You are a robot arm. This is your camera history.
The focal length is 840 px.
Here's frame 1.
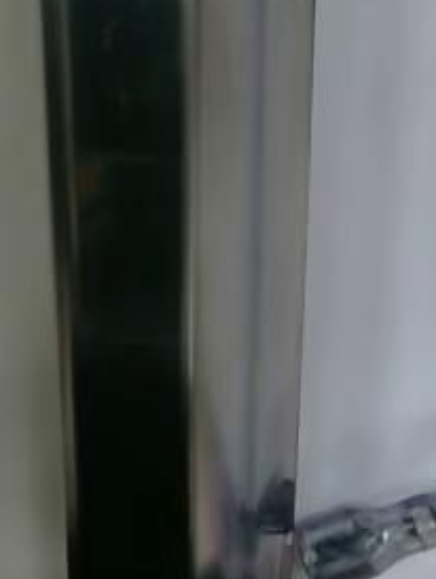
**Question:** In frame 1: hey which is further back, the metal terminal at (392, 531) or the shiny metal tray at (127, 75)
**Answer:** metal terminal

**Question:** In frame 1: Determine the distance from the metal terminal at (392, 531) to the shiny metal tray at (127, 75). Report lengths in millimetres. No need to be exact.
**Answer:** 71

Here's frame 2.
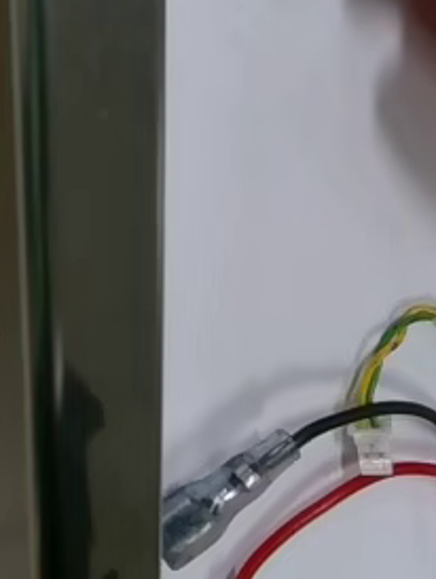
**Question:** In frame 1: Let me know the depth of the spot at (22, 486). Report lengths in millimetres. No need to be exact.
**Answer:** 108

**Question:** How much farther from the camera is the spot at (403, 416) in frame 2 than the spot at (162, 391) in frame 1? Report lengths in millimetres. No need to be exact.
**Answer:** 92

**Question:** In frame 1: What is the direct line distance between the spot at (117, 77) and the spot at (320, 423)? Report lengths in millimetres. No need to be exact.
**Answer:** 57

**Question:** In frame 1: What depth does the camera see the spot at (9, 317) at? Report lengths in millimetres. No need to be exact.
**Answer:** 99

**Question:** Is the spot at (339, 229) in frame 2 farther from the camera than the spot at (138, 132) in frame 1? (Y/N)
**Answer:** Y

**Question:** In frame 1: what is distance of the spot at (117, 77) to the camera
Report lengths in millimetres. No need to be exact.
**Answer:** 58

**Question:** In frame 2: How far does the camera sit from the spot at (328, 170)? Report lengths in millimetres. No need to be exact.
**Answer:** 135

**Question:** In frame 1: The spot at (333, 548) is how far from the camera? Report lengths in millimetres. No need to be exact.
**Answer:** 107

